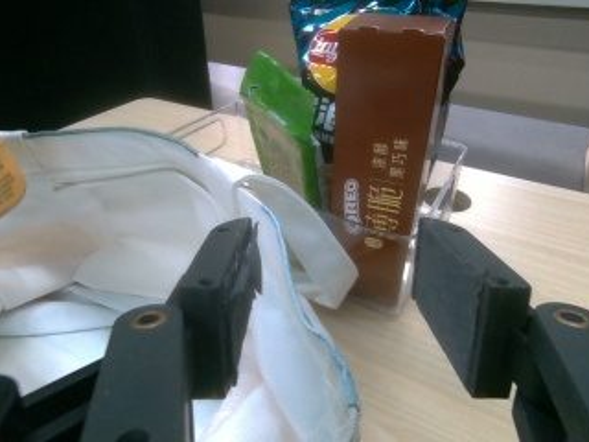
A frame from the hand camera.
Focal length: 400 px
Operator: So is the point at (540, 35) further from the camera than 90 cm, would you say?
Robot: Yes.
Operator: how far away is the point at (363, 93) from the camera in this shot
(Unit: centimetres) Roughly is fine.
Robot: 21
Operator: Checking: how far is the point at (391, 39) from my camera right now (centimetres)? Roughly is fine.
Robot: 19
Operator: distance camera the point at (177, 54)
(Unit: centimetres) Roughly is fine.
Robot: 142
